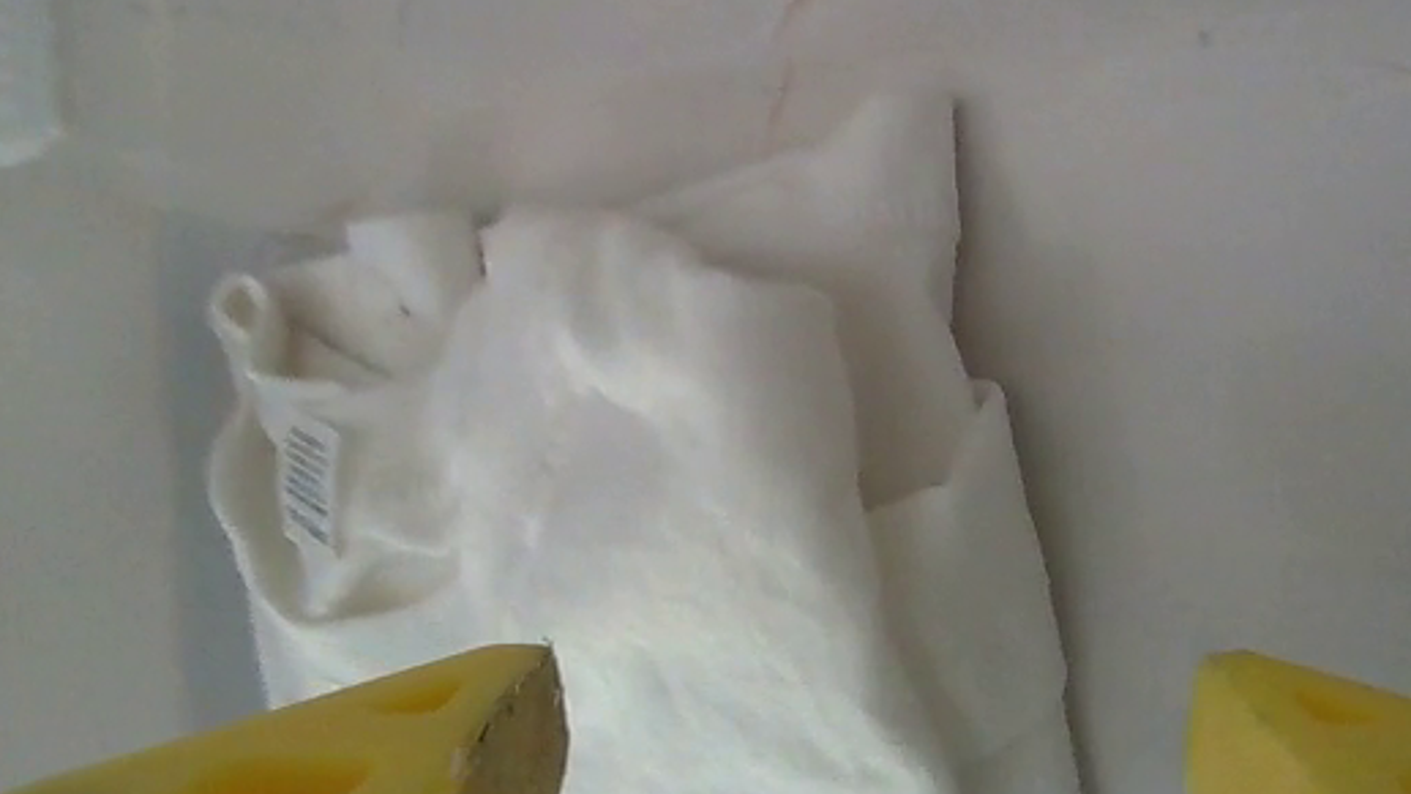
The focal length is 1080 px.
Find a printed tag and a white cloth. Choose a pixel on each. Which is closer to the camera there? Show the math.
Printed tag: pixel (309, 451), depth ≈ 21.3 cm
White cloth: pixel (596, 459), depth ≈ 16.6 cm
Comparison: 16.6 < 21.3
Closer to the camera: white cloth
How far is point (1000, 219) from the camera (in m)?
0.16
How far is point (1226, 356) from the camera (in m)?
0.14
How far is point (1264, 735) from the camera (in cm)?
7.8
